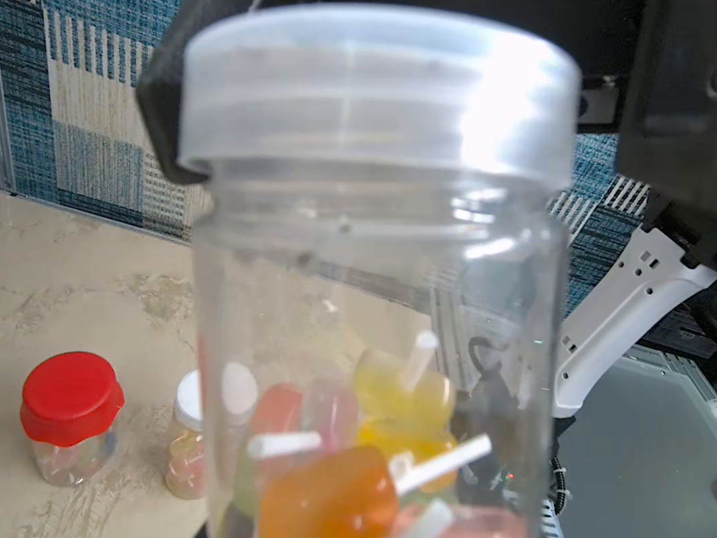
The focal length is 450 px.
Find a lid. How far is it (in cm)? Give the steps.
Location: (71, 407)
Edge pixels: (51, 357), (84, 439)
Span in the image = sqrt((84 - 51)**2 + (439 - 357)**2) = 88 px
Actual span ~ 7.1 cm
Distance from the camera = focal length * actual span / span in the image = 450 * 7.1 / 88 = 36.3 cm
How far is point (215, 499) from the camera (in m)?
0.066
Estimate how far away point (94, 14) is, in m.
0.577
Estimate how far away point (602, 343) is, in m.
0.432
